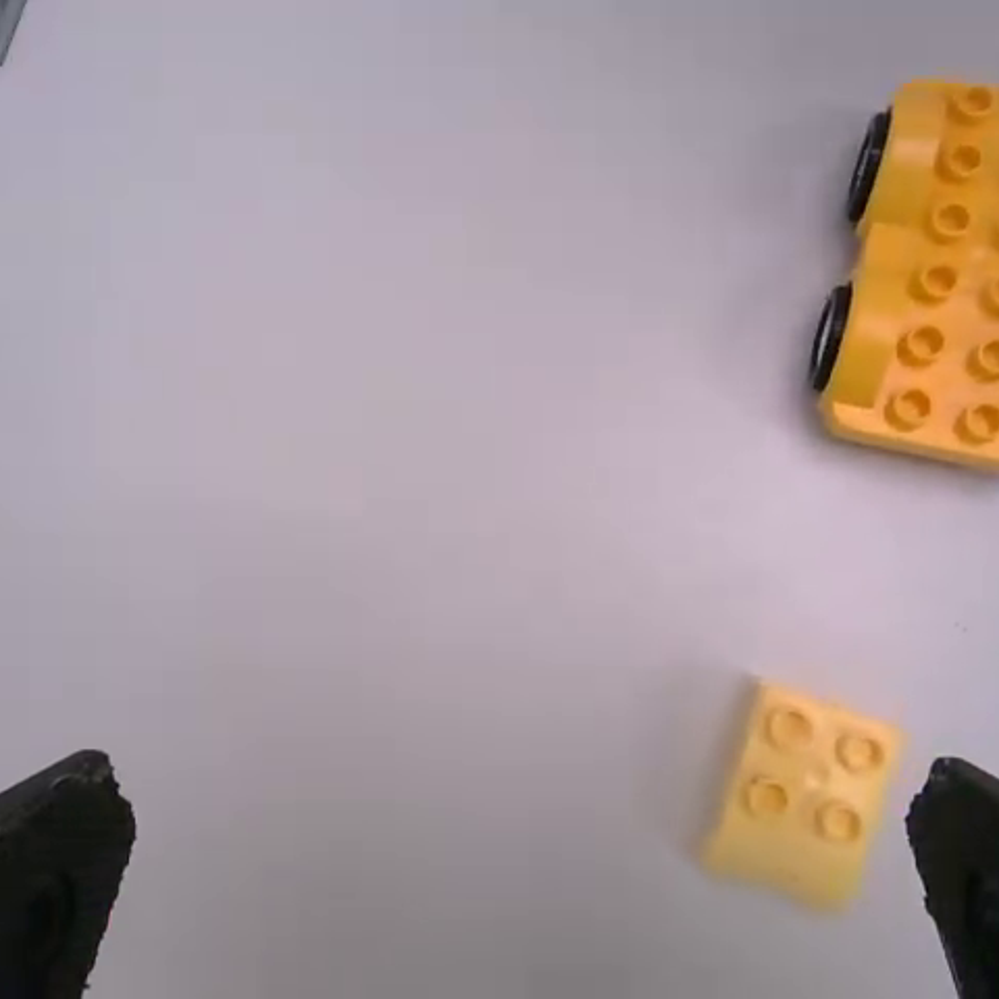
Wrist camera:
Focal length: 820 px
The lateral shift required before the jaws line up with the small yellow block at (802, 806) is 6.4 cm right.
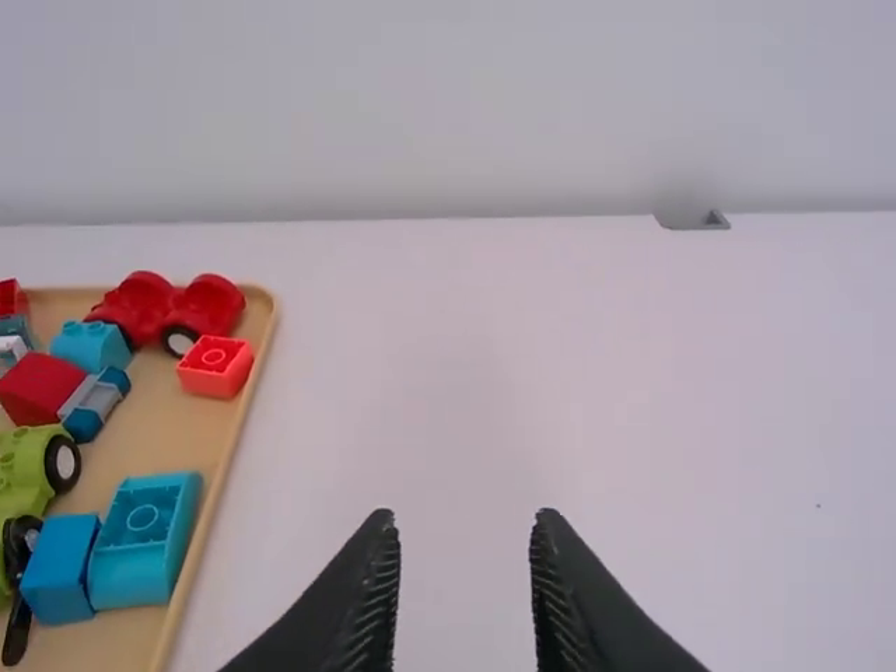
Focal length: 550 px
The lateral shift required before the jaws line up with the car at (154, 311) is 20.3 cm left.
